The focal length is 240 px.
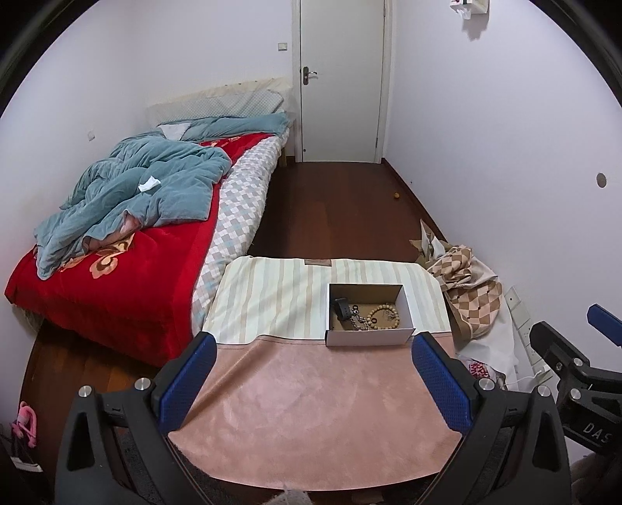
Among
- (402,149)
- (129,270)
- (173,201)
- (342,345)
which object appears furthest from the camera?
(402,149)

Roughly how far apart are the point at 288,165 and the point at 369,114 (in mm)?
1000

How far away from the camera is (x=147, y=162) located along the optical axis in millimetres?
882

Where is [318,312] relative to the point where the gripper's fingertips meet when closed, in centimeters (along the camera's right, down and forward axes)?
(1.3, 7.9, 42.0)

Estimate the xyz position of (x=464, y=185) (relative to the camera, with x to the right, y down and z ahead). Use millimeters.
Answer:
(844, -432, 1078)

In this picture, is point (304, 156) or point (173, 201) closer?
point (173, 201)

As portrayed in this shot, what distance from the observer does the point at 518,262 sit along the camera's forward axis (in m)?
0.72

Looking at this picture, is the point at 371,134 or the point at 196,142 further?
the point at 371,134

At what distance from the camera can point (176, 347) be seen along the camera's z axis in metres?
0.55

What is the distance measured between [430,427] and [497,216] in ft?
3.16

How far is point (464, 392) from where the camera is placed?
2.50 inches

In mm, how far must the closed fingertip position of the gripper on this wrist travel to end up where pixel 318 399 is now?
355

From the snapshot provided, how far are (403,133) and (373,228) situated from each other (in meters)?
1.02

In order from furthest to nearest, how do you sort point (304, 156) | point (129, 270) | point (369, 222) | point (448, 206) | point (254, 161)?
point (304, 156), point (369, 222), point (448, 206), point (254, 161), point (129, 270)

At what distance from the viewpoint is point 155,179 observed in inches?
30.47

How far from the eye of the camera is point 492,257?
0.90 metres

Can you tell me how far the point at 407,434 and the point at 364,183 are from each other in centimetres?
202.6

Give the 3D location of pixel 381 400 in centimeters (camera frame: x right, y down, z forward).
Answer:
(13.5, 26.8, 39.7)

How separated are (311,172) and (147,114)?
1925 mm

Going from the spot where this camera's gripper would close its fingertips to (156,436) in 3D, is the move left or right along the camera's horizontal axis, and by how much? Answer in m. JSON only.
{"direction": "left", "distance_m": 0.045}

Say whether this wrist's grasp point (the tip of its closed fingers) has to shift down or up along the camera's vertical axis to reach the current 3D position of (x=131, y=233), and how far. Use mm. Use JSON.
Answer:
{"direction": "up", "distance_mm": 148}

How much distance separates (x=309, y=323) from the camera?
0.53 metres

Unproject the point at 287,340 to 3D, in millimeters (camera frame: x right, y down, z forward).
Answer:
(-55, 167, 495)

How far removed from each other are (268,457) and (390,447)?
0.729 feet

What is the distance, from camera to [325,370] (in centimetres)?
45.0

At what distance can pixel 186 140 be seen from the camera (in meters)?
1.70

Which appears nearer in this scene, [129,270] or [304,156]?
[129,270]
